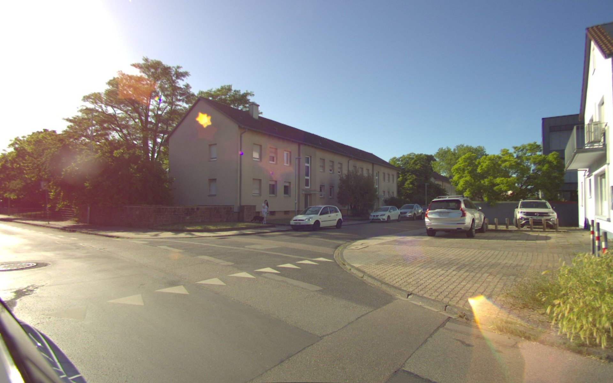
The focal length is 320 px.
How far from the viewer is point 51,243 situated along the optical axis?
12956 millimetres

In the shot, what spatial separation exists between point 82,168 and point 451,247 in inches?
932

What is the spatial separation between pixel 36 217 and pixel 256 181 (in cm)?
2895

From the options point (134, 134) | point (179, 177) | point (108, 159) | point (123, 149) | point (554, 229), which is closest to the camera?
point (554, 229)

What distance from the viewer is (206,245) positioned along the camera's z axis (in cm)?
1186

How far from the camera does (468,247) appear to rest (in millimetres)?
10362

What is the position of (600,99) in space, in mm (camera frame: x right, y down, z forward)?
(12108, -3584, 12897)

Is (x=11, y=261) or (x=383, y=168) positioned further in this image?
(x=383, y=168)

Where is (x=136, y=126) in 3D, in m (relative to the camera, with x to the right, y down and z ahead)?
(-17.42, -6.59, 33.56)

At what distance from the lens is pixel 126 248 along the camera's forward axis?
1086cm

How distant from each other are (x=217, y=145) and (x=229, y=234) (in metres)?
11.2

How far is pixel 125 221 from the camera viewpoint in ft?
66.9

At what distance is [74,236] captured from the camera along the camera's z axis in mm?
16530

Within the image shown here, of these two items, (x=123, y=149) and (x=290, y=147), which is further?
(x=290, y=147)

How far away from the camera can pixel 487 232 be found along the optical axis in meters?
16.0

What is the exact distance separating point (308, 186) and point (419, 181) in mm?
33539

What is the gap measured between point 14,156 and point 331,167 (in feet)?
126

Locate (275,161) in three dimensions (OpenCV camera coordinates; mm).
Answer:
(-2351, -2476, 28175)

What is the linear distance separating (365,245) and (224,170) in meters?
15.8

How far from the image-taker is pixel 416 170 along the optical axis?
5951 centimetres

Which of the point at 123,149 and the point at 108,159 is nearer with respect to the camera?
the point at 108,159

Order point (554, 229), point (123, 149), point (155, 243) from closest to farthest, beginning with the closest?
point (155, 243)
point (554, 229)
point (123, 149)

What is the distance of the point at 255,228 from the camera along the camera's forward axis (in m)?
18.9
